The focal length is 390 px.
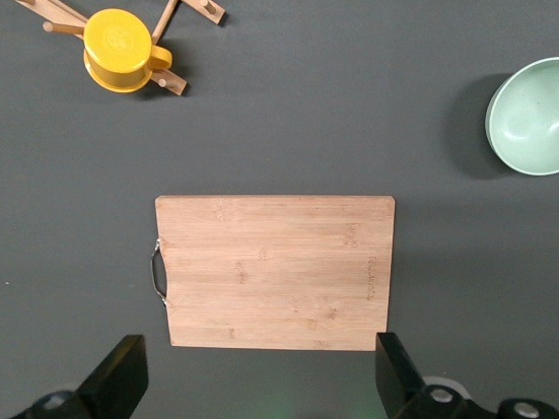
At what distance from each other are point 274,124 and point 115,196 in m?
0.253

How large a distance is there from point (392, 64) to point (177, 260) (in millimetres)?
401

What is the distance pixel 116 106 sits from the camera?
0.537 m

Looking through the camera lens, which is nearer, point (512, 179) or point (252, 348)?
point (512, 179)

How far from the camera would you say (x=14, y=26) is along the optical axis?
1.704ft

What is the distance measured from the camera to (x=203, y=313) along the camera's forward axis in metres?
0.600

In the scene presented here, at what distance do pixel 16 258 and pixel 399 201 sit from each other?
58.1 cm

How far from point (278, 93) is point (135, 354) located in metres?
0.432

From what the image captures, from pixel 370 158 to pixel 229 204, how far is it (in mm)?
203

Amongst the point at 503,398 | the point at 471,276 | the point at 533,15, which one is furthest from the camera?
the point at 503,398

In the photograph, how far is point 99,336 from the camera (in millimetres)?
634

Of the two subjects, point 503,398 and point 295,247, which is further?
point 503,398

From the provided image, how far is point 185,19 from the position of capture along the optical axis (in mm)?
502

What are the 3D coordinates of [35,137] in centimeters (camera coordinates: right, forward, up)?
(-34.4, 55.6, 10.1)

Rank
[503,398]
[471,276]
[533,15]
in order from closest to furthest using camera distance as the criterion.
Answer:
[533,15]
[471,276]
[503,398]

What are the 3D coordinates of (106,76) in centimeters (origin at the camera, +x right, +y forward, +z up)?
(-19.2, 43.6, 14.7)

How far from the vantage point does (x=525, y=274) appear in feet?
1.828

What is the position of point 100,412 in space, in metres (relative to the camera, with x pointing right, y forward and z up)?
(-0.053, 0.116, -0.060)

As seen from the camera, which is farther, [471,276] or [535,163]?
[471,276]

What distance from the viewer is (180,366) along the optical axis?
2.092 feet

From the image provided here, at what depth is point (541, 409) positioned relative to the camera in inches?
3.69

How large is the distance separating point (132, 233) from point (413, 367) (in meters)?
0.531

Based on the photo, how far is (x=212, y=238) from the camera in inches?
22.27
